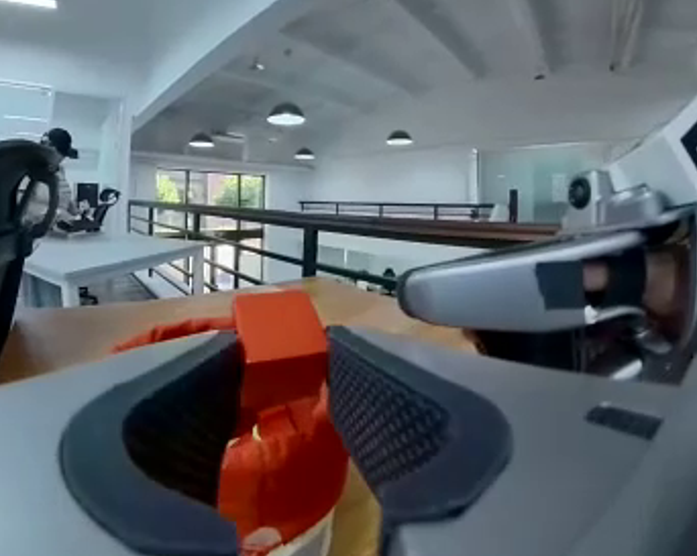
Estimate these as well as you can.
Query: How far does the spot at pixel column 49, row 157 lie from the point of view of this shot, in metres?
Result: About 0.347 m.
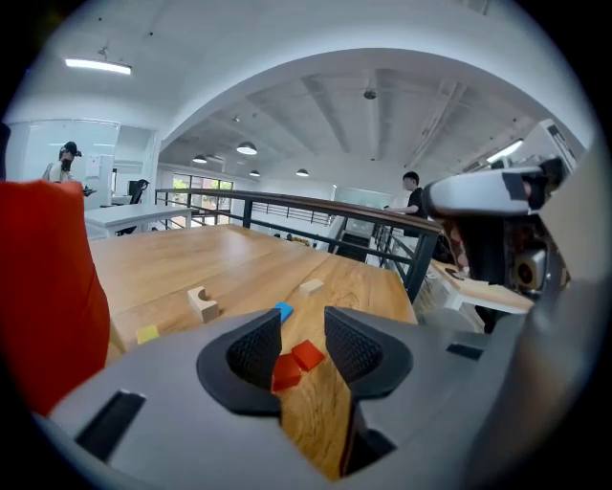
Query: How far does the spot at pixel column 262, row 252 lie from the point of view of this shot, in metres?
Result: About 0.519 m.
